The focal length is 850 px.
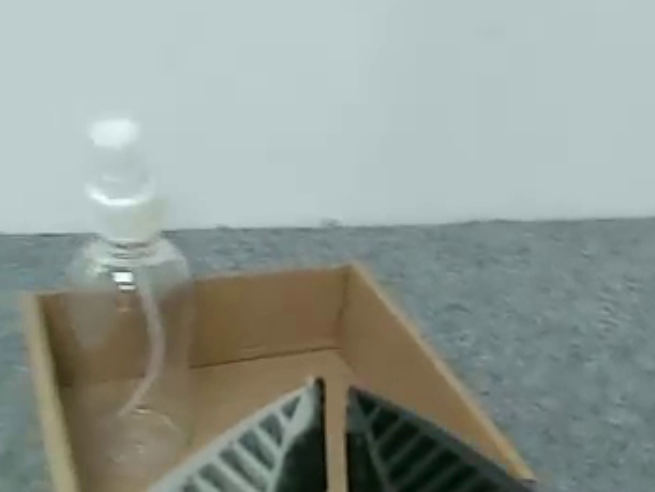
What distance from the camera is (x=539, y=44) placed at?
0.606m

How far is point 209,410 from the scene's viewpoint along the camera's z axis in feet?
1.495

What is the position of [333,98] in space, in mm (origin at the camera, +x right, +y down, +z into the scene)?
(4, -102, 593)

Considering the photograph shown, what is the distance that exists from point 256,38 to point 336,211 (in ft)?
0.489

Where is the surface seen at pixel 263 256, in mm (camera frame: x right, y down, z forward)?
(-44, 7, 591)

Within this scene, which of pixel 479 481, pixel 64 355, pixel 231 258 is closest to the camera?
pixel 479 481

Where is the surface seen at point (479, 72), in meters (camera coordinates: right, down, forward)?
(0.110, -0.126, 0.607)

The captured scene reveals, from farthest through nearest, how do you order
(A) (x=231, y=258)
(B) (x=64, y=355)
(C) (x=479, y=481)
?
(A) (x=231, y=258)
(B) (x=64, y=355)
(C) (x=479, y=481)

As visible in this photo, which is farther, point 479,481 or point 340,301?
point 340,301

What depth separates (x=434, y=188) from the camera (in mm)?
654

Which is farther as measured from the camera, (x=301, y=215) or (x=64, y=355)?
(x=301, y=215)

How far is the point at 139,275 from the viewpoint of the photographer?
36.4 centimetres

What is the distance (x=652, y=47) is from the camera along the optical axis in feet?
2.063

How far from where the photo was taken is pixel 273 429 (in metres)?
0.118

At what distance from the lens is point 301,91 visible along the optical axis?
585mm

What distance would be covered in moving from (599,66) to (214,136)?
29.1cm

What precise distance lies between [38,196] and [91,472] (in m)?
0.246

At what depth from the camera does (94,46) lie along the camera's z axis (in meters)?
0.535

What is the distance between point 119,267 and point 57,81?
0.740 feet

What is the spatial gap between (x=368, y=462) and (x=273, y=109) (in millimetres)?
492

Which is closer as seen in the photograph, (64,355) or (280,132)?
(64,355)

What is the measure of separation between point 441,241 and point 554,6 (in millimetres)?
185

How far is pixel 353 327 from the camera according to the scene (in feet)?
1.617
